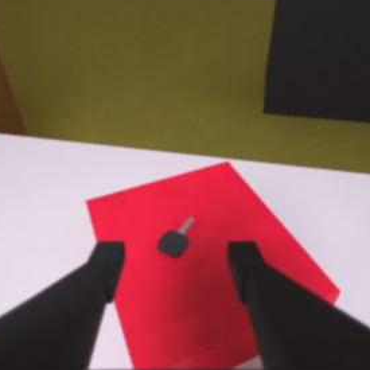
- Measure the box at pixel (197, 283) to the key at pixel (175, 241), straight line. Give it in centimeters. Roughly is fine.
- 4 centimeters
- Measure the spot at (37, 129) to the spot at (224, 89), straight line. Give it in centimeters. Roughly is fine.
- 116 centimeters
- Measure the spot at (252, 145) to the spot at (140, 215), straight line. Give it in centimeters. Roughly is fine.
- 148 centimeters
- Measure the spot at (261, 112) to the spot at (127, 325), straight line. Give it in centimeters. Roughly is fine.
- 188 centimeters
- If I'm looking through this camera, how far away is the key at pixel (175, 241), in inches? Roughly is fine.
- 12 inches
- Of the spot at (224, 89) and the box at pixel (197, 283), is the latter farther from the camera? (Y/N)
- N
